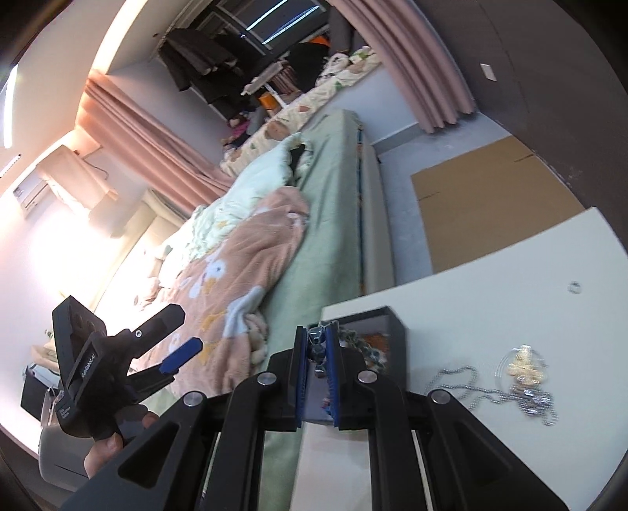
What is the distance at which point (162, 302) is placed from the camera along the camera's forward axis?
1.106 m

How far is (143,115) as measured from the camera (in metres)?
1.338

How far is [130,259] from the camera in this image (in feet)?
5.668

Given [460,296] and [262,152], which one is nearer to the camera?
[460,296]

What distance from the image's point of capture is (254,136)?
1631 mm

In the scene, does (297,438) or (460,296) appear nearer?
(460,296)

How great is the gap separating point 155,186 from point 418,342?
2.548 meters

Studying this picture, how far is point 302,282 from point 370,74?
1472mm

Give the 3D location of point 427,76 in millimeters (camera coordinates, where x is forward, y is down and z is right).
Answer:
(938, -1106, 652)

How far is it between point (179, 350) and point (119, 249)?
2.252 meters

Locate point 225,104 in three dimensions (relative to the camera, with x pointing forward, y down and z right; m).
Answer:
(1.685, -1.466, -0.792)

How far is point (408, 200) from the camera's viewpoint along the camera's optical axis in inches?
43.55

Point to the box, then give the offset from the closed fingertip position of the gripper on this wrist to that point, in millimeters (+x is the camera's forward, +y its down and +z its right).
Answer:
(394, 333), offset (94, 27, 79)

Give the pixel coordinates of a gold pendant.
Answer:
(523, 369)

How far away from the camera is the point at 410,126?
1350 mm

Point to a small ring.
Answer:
[574, 288]

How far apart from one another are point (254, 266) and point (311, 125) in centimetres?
137.8

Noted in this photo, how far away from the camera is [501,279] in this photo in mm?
212

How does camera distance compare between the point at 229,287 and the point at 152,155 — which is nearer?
the point at 229,287

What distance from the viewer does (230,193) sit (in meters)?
1.011
